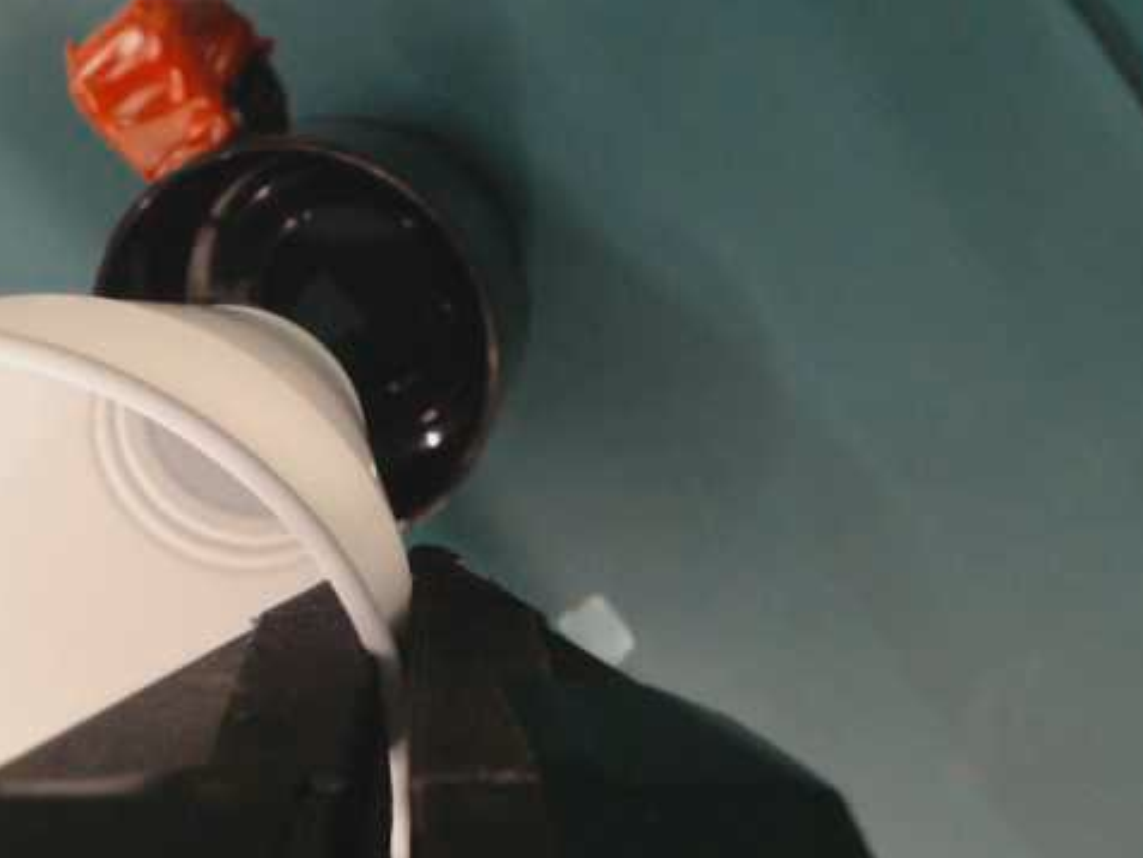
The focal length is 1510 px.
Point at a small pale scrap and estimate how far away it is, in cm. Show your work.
Pixel: (590, 624)
Edges: (574, 606), (625, 657)
Size in the image = sqrt((625 - 574)^2 + (657 - 606)^2) = 72 px
True size: about 1.6 cm
Distance from the camera = focal length * true size / size in the image = 1510 * 1.6 / 72 = 33.6 cm
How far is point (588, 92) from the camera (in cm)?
29.2
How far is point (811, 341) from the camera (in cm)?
30.4
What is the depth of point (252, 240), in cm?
29.4
